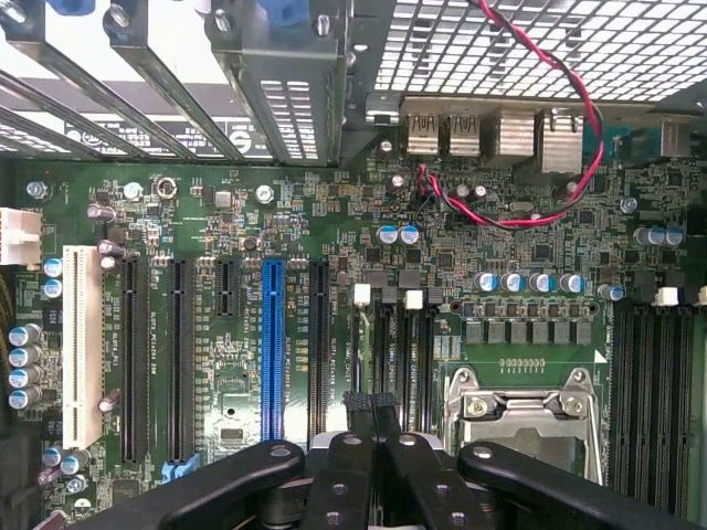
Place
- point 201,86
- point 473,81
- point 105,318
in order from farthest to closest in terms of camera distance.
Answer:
point 105,318, point 473,81, point 201,86

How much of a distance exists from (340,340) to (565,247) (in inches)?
4.50

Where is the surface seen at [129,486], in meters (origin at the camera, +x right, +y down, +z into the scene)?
(-0.102, 0.099, 0.197)

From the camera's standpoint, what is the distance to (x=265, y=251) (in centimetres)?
19.8

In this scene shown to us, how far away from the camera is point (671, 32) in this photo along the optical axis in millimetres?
117

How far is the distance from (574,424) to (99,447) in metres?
0.218

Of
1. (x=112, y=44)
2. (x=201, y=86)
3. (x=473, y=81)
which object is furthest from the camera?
(x=473, y=81)

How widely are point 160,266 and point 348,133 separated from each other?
0.104 meters

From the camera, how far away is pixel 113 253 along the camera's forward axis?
18.4cm

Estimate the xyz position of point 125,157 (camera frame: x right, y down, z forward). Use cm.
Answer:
(-9.9, -4.9, 18.9)

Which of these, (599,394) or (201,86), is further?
(599,394)

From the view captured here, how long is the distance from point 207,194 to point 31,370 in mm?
109

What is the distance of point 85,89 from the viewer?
113mm

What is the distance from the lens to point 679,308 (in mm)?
194

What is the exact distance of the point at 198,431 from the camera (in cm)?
19.8

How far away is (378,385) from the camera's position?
7.87 inches

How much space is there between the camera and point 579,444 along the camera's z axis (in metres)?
0.204

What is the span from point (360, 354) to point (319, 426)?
3.8 centimetres

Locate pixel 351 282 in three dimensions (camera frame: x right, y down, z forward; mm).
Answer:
(0, 6, 200)

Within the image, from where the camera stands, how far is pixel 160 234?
7.68 inches

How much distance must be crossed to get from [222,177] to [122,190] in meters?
0.045

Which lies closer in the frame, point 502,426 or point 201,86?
point 201,86

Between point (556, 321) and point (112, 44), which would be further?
point (556, 321)
